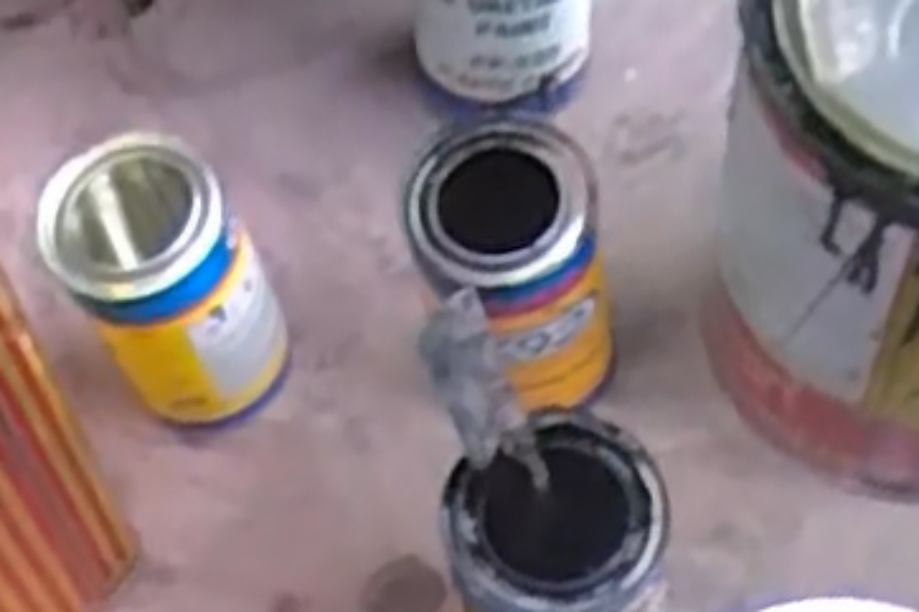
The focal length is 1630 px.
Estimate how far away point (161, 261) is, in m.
0.635
